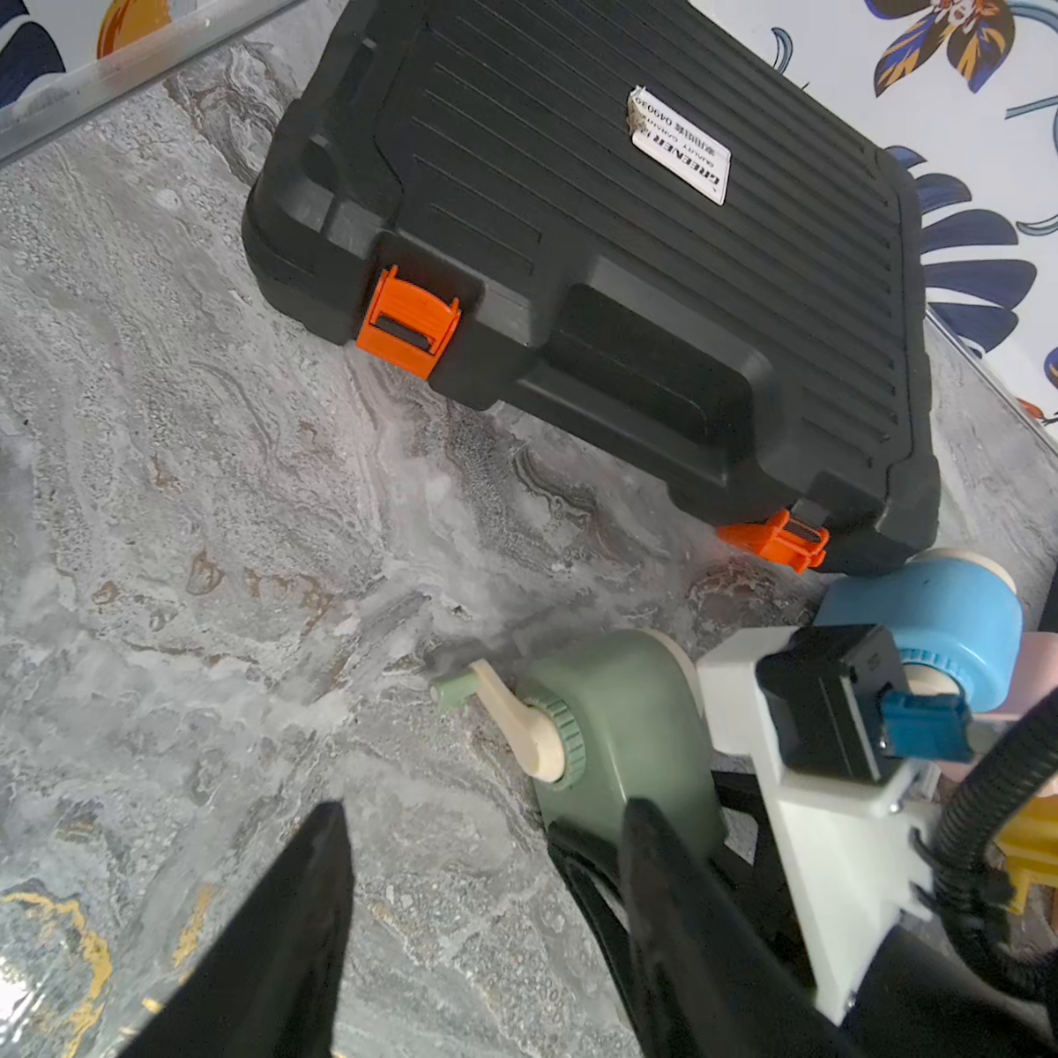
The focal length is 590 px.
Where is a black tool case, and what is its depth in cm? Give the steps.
Location: (708, 332)
Endpoints: (312, 78), (929, 373)
Span in pixels = √((929 - 312)² + (373 - 78)²) = 684 px
Physical span ≈ 34.7 cm
Depth = focal length · physical span / span in pixels = 590 · 34.7 / 684 = 29.9 cm
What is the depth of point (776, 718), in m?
0.173
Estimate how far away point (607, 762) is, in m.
0.211
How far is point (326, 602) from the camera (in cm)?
25.2
